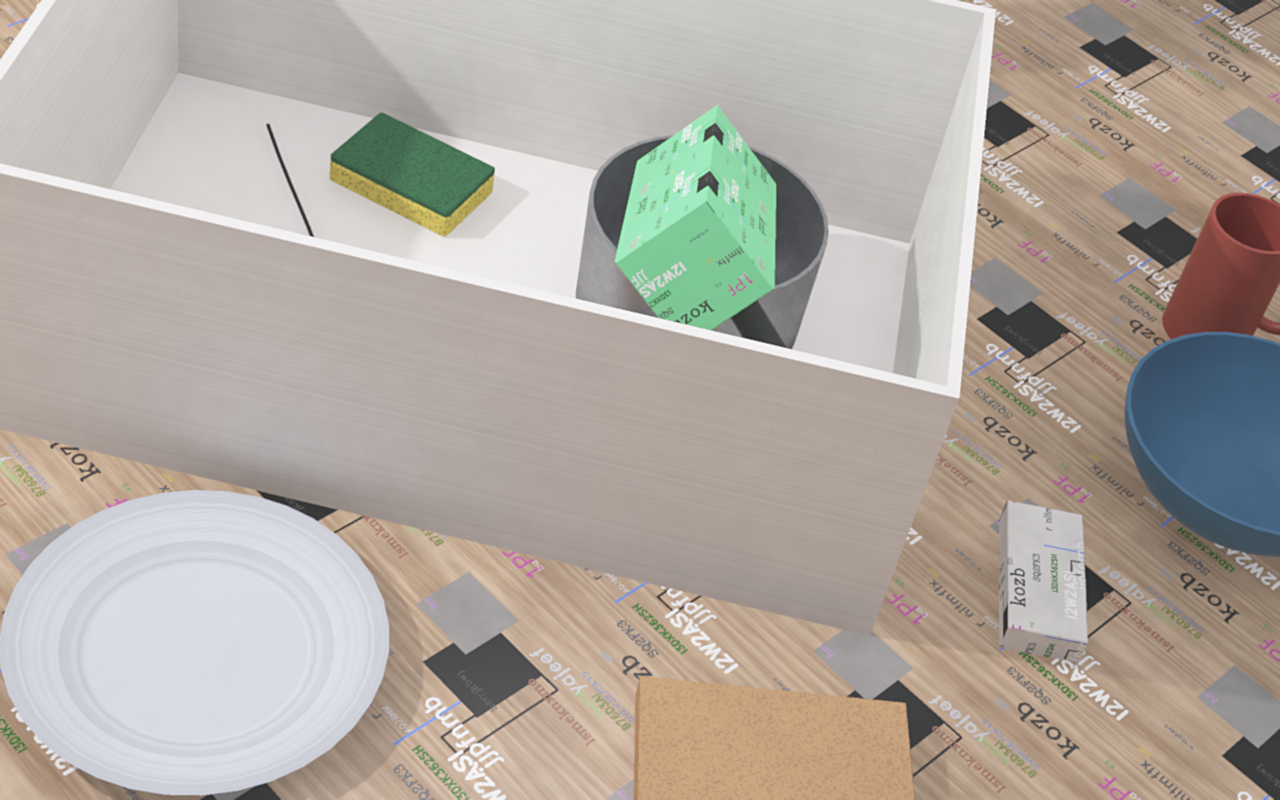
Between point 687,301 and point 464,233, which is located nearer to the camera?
point 687,301

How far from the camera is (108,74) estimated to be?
56.19 inches

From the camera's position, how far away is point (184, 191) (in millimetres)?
1505

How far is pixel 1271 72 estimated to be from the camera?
6.033ft

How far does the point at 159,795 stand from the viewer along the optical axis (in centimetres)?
115.4

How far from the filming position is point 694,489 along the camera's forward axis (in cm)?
124.8

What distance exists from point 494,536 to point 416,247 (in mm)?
284

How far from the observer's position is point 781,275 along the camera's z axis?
152.4cm

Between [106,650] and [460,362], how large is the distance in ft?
0.887

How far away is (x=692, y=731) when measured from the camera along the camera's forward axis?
3.985 ft

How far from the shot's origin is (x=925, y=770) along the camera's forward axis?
124.6 centimetres

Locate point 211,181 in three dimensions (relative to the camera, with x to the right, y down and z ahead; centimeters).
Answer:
(-31.7, -16.2, 151.7)

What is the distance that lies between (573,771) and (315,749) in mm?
152

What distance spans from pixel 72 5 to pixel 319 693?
0.476 metres

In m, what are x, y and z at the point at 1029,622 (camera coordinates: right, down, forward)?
(0.249, 0.142, 1.312)

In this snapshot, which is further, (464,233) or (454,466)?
(464,233)
